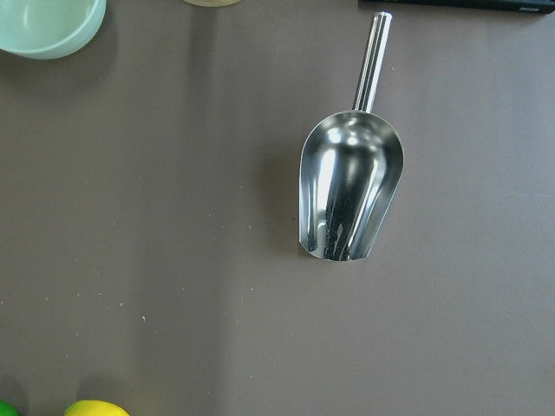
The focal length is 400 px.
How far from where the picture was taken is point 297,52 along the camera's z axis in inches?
16.72

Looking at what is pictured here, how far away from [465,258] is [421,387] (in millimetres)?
137

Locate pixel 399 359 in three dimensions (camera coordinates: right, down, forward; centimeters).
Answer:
(12.1, 15.3, 40.2)

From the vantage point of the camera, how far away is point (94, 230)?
1.358 ft

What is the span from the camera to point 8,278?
411 mm

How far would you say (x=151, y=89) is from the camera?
16.67 inches

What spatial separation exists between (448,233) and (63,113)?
0.420 meters

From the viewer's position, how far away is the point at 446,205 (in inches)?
16.19

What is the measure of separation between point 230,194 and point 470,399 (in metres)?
0.317

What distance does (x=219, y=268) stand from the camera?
0.410 m

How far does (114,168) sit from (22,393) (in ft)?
0.806

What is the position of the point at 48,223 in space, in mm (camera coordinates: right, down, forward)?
(-239, 17, 415)

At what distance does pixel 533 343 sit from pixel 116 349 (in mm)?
420

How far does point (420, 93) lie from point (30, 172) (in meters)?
0.416

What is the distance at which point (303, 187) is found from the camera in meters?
0.390

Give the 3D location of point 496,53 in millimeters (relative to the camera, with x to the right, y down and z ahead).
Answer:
(230, -162, 421)

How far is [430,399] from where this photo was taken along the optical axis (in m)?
0.399

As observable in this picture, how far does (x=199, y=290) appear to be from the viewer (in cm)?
40.9
